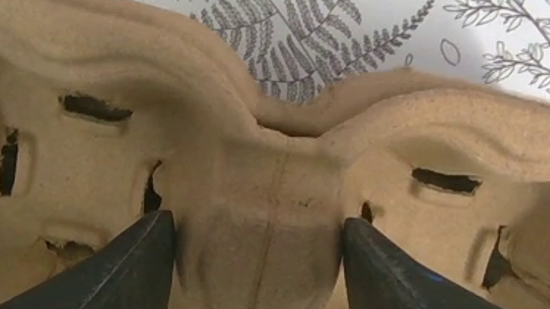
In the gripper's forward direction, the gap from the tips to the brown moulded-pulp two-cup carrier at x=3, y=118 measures 3.2 cm.
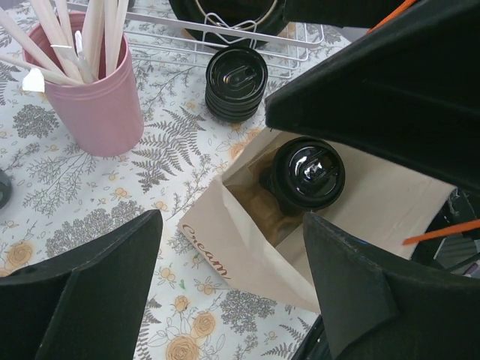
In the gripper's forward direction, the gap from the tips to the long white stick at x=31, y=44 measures 21.4 cm.
